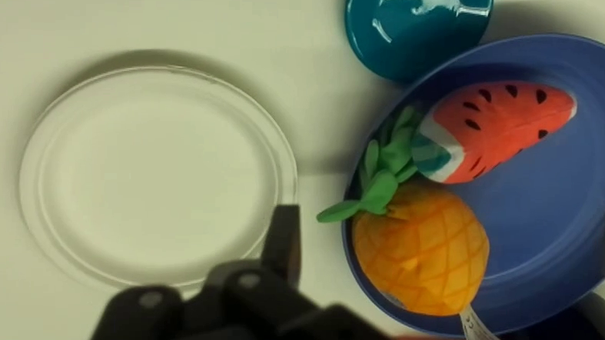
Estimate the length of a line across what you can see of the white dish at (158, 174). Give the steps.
True size ≈ 17.8 cm
Opposite edges: (19, 172), (296, 182)
Size in the image = sqrt((296 - 19)^2 + (182 - 172)^2) = 277 px
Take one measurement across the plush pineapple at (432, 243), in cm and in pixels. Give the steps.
True size ≈ 11.6 cm
Opposite edges: (362, 160), (475, 294)
Size in the image = sqrt((475 - 362)^2 + (294 - 160)^2) = 175 px
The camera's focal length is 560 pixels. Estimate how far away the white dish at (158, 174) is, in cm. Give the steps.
Distance from the camera = focal length * true size / size in the image = 560 * 17.8 / 277 = 36.0 cm
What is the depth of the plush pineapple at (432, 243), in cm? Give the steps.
Distance from the camera = focal length * true size / size in the image = 560 * 11.6 / 175 = 37.1 cm
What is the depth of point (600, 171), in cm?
44.9
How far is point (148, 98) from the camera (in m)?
0.358
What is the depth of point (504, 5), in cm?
37.9
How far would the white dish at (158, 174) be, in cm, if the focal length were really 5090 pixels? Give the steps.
Distance from the camera = focal length * true size / size in the image = 5090 * 17.8 / 277 = 327.1 cm
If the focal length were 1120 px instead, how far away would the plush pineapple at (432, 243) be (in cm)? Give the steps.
Distance from the camera = focal length * true size / size in the image = 1120 * 11.6 / 175 = 74.2 cm
